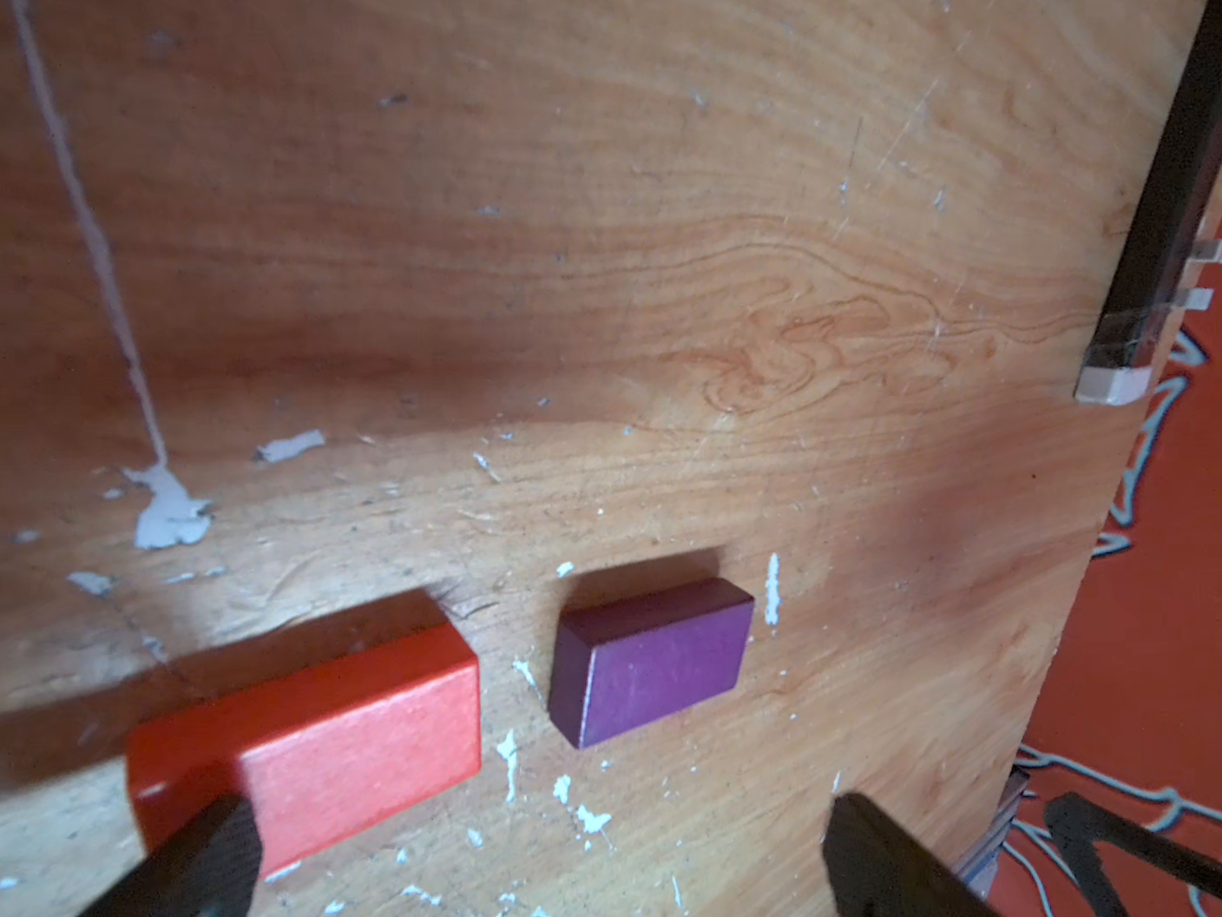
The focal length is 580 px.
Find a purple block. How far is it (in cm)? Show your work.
Pixel: (653, 664)
Edge pixels: (636, 596), (666, 716)
Size in pixels = sqrt((666 - 636)**2 + (716 - 596)**2) = 124 px
True size ~ 3.2 cm
Distance = focal length * true size / size in pixels = 580 * 3.2 / 124 = 15.0 cm
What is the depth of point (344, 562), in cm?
11.0
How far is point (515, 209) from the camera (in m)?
0.108
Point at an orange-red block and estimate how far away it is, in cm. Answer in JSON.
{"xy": [325, 755], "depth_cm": 10.1}
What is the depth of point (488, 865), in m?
0.158
